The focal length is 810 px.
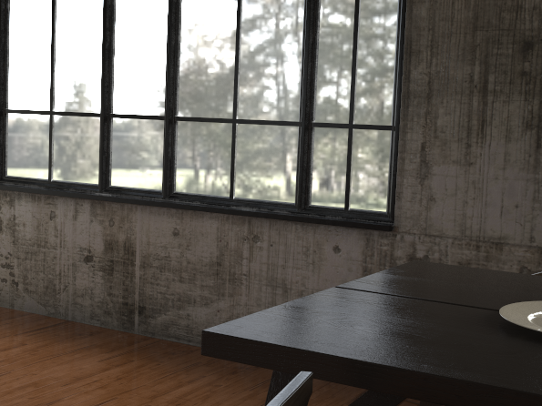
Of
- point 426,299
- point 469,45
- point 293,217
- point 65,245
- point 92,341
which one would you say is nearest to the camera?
point 426,299

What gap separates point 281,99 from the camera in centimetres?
540

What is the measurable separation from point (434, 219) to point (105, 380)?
7.20 feet

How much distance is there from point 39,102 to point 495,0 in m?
3.72

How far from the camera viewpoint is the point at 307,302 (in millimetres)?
2601

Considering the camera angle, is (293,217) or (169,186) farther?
(169,186)

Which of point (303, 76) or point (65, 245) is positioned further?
point (65, 245)

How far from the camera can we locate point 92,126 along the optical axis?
20.6ft

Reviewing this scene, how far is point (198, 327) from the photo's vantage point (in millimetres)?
5731

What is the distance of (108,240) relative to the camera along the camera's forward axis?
6.11 metres

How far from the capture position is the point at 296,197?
211 inches

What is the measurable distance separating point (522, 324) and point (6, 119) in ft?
17.7

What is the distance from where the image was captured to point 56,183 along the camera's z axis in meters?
6.48

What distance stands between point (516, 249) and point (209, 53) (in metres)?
2.52

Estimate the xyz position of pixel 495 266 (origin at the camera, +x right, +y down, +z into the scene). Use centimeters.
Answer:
(130, 37, 461)

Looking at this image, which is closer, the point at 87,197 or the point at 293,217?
the point at 293,217

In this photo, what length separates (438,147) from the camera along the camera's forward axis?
15.6ft

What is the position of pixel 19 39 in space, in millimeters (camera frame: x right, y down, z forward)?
(-2016, -1315, 6611)

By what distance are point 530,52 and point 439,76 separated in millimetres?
545

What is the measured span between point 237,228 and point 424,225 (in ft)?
4.42

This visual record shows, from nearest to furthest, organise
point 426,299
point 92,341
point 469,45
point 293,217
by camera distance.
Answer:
point 426,299 < point 469,45 < point 293,217 < point 92,341

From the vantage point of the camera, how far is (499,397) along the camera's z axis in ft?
5.86

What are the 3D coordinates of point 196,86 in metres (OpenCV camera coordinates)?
(-0.53, -0.83, 5.75)
